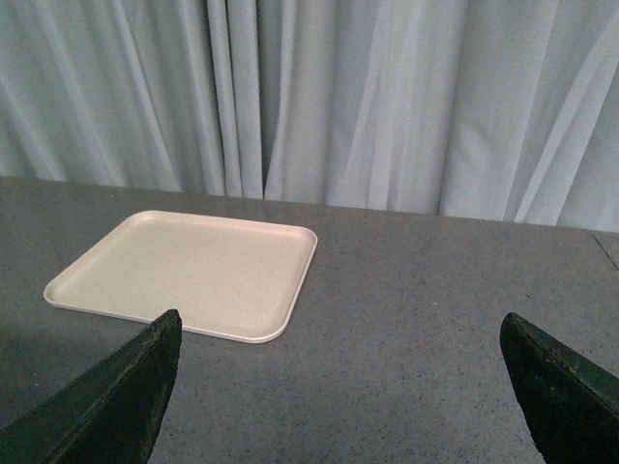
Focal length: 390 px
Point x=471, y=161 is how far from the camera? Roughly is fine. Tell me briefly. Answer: Around 56 centimetres.
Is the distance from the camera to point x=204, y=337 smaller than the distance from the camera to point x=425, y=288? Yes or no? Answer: Yes.
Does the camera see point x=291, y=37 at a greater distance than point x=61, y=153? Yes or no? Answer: No.
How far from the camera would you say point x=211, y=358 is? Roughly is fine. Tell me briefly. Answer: Maybe 39 centimetres.
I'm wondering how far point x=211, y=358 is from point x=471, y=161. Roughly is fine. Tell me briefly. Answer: Around 44 centimetres, point to point.
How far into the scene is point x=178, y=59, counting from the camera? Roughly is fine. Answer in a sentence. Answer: It's roughly 59 centimetres from the lens.
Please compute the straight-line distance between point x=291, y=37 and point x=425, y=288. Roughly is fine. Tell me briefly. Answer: About 38 centimetres.
